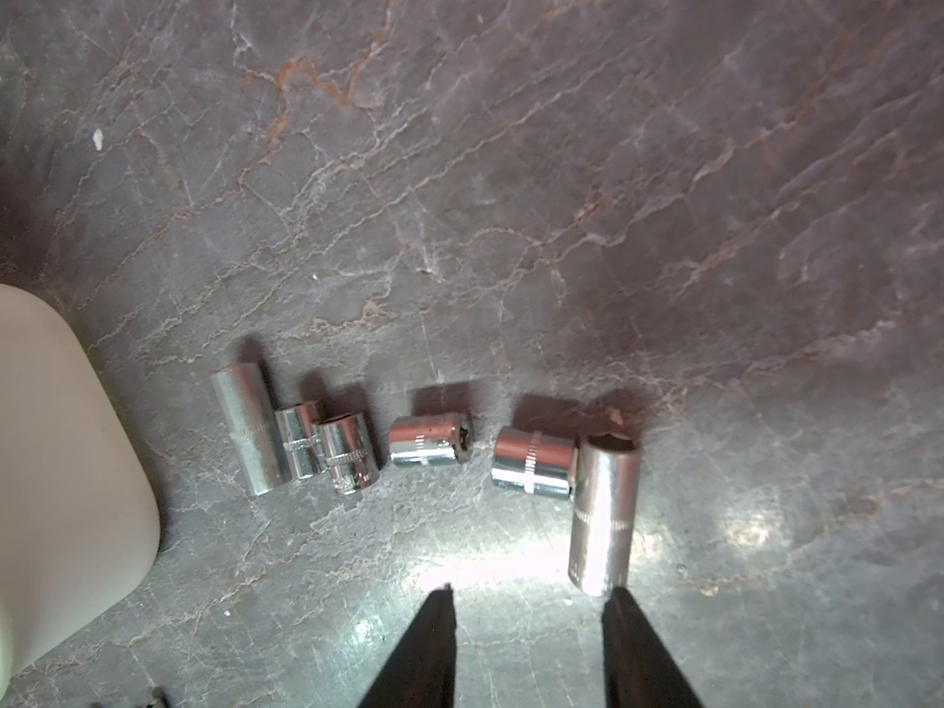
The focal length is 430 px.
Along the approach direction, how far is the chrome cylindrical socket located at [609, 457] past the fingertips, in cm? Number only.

4.5

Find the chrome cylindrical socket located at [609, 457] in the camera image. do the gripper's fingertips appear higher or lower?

lower

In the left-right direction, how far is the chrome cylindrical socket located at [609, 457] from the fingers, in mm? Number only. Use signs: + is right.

26

